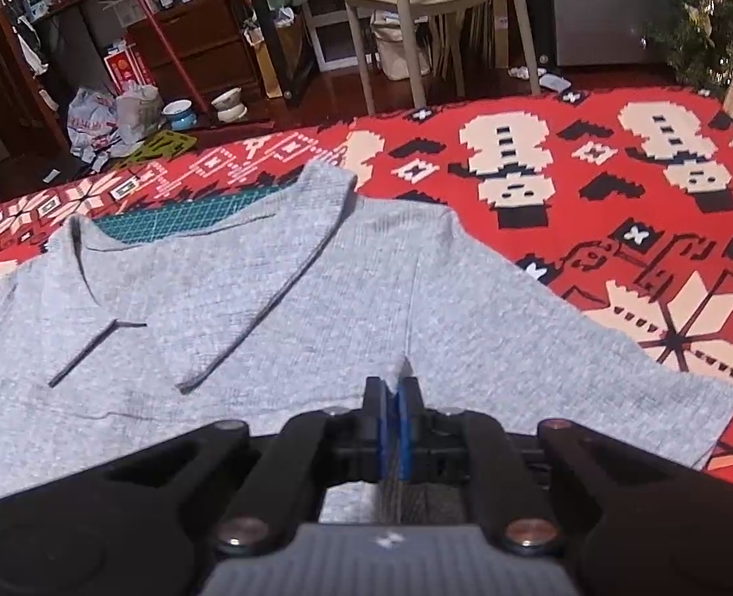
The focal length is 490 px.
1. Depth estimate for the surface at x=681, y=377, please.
17.5 cm
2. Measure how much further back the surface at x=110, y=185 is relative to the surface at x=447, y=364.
24.7 cm
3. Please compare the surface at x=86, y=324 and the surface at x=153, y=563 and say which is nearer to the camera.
The surface at x=153, y=563
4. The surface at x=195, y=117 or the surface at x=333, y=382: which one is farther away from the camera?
The surface at x=195, y=117
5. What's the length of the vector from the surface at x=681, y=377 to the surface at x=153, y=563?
20.2 cm
